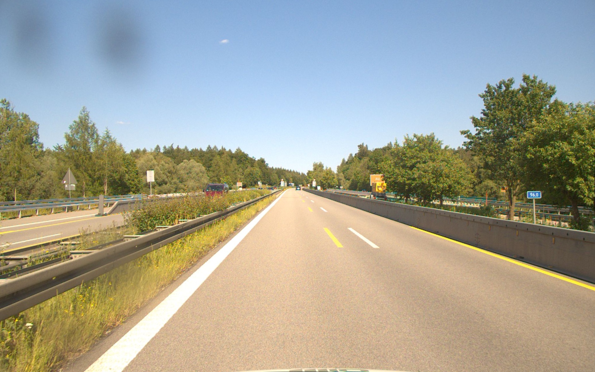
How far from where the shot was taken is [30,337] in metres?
4.13

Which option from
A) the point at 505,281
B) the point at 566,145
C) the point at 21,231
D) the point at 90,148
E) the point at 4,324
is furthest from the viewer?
the point at 90,148

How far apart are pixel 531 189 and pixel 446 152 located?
25054 millimetres

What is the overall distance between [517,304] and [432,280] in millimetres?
1829

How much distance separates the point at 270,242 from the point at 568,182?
46.8 feet

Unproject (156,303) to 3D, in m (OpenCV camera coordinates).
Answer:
(-1.90, 1.50, 6.51)

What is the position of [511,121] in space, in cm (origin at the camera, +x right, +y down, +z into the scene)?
(1174, -331, 2813)

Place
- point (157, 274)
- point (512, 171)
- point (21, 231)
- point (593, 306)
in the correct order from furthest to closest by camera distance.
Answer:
point (512, 171) → point (21, 231) → point (157, 274) → point (593, 306)

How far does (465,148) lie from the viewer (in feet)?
101

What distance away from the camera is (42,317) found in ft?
16.6

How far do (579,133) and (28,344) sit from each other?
19.4m

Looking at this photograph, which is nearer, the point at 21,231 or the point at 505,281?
the point at 505,281

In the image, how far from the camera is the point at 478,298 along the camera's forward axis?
22.5 feet

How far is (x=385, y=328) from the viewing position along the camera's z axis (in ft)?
18.0

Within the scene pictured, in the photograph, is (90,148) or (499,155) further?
(90,148)

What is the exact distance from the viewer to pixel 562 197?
73.5 ft

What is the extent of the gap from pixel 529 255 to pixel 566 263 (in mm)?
1338

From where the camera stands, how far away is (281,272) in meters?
8.92

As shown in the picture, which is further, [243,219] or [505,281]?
[243,219]

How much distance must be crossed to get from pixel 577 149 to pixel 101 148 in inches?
2003

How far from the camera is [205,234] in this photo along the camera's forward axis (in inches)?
503

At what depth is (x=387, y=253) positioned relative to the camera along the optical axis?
1138 centimetres

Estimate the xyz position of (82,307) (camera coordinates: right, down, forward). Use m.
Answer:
(-2.45, 1.32, 5.57)
